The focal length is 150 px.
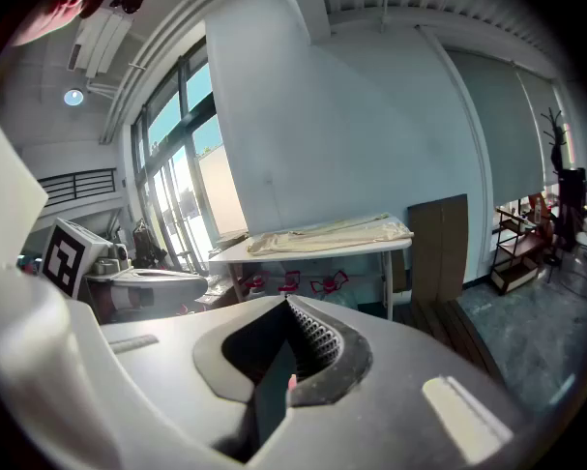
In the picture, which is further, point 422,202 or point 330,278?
point 422,202

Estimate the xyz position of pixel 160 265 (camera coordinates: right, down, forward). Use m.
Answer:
(-2.831, 0.688, 2.429)

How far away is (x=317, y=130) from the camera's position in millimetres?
1002

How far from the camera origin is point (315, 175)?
112.8 cm

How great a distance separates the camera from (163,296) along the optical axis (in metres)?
0.111

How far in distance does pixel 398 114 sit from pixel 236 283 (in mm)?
1819

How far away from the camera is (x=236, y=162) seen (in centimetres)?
128.9

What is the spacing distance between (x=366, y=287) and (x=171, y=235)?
3.445 m

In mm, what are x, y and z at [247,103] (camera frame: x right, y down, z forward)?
(-441, -1257, 1063)

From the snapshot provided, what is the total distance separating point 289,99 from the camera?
3.151 ft

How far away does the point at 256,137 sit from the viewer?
1.155 m

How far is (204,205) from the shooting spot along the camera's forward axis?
196.4 centimetres

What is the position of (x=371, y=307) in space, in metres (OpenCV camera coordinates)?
(0.641, 0.595, 1.063)

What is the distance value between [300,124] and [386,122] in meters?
0.687

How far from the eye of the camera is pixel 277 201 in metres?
1.298

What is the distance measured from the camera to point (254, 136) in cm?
115.8

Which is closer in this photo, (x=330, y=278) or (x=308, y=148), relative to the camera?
(x=330, y=278)

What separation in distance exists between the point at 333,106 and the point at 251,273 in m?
1.533

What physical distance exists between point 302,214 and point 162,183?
2833 mm

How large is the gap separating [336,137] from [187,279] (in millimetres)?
1254

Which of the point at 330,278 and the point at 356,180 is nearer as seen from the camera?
the point at 330,278
